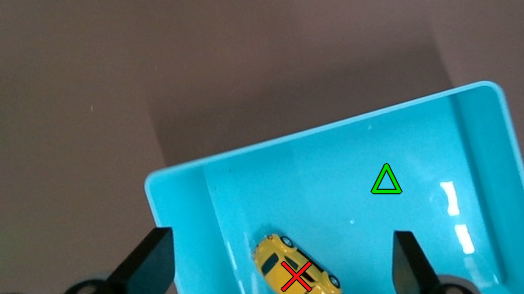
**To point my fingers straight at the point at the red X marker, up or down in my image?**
down

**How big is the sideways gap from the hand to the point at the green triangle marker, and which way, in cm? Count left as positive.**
-9.8

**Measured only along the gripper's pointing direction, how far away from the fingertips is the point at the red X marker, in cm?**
21.6

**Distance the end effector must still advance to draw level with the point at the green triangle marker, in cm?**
24.9

